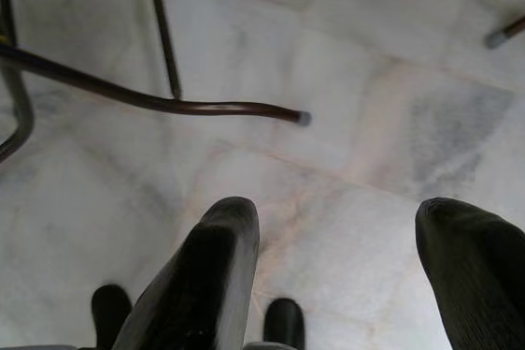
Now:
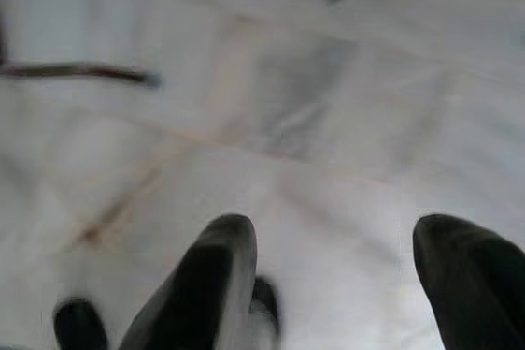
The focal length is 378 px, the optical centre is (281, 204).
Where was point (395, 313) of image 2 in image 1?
out of view
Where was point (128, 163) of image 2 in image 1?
[274, 199]
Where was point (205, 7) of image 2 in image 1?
[355, 47]
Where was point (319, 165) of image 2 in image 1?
hidden
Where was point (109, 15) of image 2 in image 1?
[257, 49]
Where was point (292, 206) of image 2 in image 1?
hidden
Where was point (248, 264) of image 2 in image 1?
on the gripper
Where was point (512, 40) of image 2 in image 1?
out of view
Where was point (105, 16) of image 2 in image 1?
[252, 49]
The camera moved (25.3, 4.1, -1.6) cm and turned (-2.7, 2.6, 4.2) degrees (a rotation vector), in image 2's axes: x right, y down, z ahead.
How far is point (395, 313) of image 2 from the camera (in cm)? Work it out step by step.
In image 1: out of view, so can't triangulate
Estimated depth ≈ 61.4 cm
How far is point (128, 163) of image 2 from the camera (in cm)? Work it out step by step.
In image 1: (274, 199)
Lens distortion: small
Without the rotation = (274, 199) rotated by (2.7, -2.6, -4.2) degrees = (256, 182)
Parallax in x = 256 − 128 = 128 px
Pixels from centre = 256 − 281 = -25 px
Depth = (focal length × move right − pixels from centre × move ahead) ÷ parallax = (378 × 25.3 − (-25) × (-1.6)) ÷ 128 = (9563.4 − 40) ÷ 128 = 9523.4 ÷ 128 = 74.4 cm
